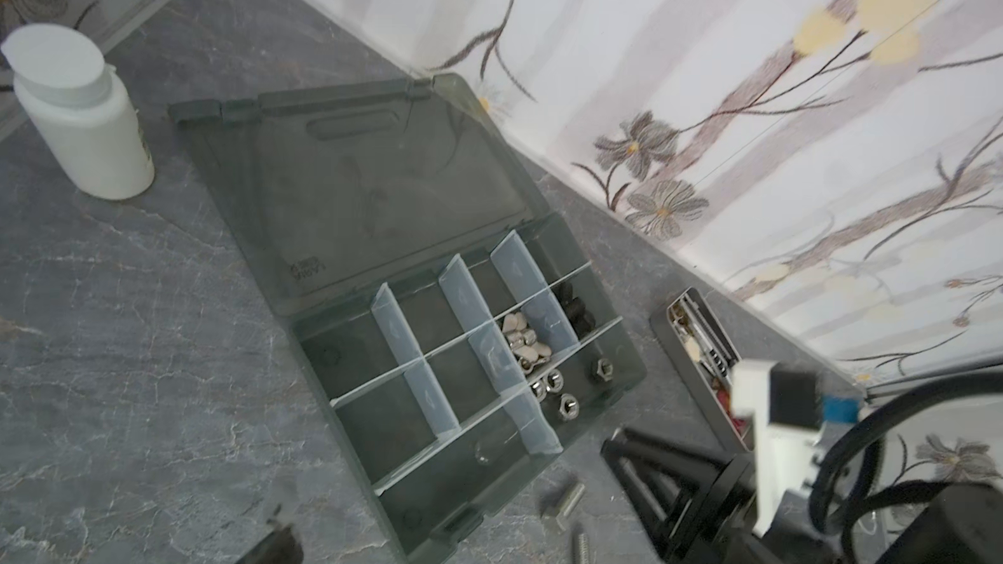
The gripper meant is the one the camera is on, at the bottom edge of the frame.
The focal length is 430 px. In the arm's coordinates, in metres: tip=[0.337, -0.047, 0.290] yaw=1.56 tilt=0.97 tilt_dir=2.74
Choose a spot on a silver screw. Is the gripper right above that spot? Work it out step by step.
Silver screw: pixel (558, 513)
Spot straight below the gripper: (320, 520)
Gap right in the image ≈ 0.199 m
Gap up in the image ≈ 0.002 m
Image right, in the arm's axes = (cos(yaw), sin(yaw)) = (cos(1.56), sin(1.56)) = (0.011, 1.000)
Image up, in the arm's axes = (-sin(yaw), cos(yaw)) = (-1.000, 0.011)
Move = gap right · image right + gap up · image up = 0.199 · (0.011, 1.000) + 0.002 · (-1.000, 0.011) = (0.000, 0.199) m
Target = tip + move = (0.337, -0.047) + (0.000, 0.199) = (0.337, 0.152) m
Length of the move = √(0.000² + 0.199²) = 0.199 m
Lined up (within 0.02 m)? 0.199 ≥ 0.02, so no
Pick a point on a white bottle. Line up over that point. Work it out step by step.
White bottle: pixel (71, 93)
Spot straight below the gripper: (320, 520)
Gap right in the image ≈ -0.177 m
Gap up in the image ≈ 0.210 m
Image right, in the arm's axes = (cos(yaw), sin(yaw)) = (cos(1.56), sin(1.56)) = (0.011, 1.000)
Image up, in the arm's axes = (-sin(yaw), cos(yaw)) = (-1.000, 0.011)
Move = gap right · image right + gap up · image up = -0.177 · (0.011, 1.000) + 0.210 · (-1.000, 0.011) = (-0.212, -0.175) m
Target = tip + move = (0.337, -0.047) + (-0.212, -0.175) = (0.125, -0.222) m
Length of the move = √((-0.212)² + (-0.175)²) = 0.275 m
Lined up already (within 0.02 m)? 0.275 ≥ 0.02, so no
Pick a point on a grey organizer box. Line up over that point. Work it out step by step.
Grey organizer box: pixel (402, 238)
Spot straight below the gripper: (320, 520)
Gap right in the image ≈ 0.036 m
Gap up in the image ≈ 0.234 m
Image right, in the arm's axes = (cos(yaw), sin(yaw)) = (cos(1.56), sin(1.56)) = (0.011, 1.000)
Image up, in the arm's axes = (-sin(yaw), cos(yaw)) = (-1.000, 0.011)
Move = gap right · image right + gap up · image up = 0.036 · (0.011, 1.000) + 0.234 · (-1.000, 0.011) = (-0.234, 0.039) m
Target = tip + move = (0.337, -0.047) + (-0.234, 0.039) = (0.103, -0.008) m
Length of the move = √((-0.234)² + 0.039²) = 0.237 m
Lined up already (within 0.02 m)? 0.237 ≥ 0.02, so no
